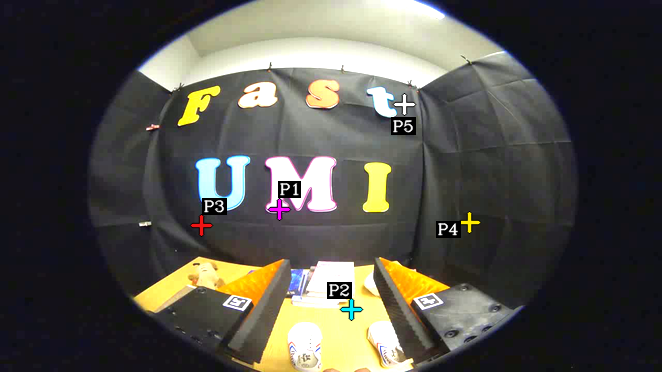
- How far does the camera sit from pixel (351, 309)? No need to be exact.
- 45 cm
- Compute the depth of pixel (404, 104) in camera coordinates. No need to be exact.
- 95 cm
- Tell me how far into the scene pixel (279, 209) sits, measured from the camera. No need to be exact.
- 83 cm
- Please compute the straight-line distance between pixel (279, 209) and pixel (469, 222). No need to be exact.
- 103 cm
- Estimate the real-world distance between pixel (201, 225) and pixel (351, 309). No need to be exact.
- 94 cm
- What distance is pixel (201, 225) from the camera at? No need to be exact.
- 76 cm
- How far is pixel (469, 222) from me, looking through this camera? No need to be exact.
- 70 cm
